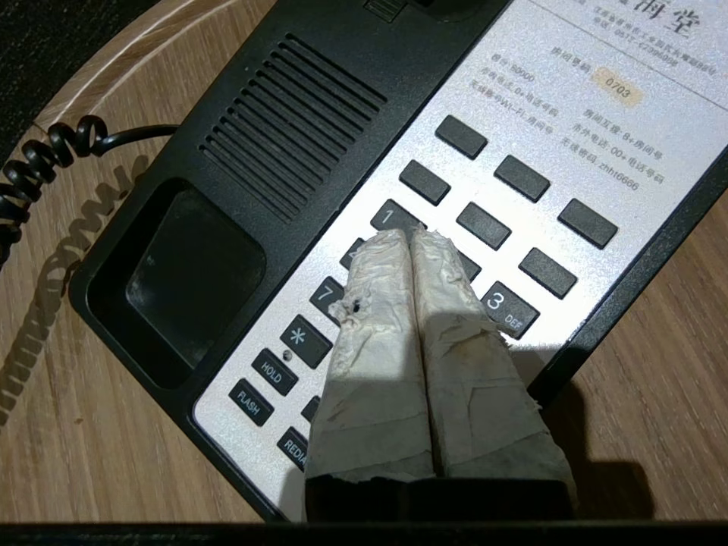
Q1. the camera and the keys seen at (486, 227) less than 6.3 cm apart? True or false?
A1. false

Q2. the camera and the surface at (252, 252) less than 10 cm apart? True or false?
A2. false

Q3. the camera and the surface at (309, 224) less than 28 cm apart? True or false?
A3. true

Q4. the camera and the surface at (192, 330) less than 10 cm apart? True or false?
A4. false

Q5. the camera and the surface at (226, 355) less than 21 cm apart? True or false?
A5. true

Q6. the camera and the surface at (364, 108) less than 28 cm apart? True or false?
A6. true

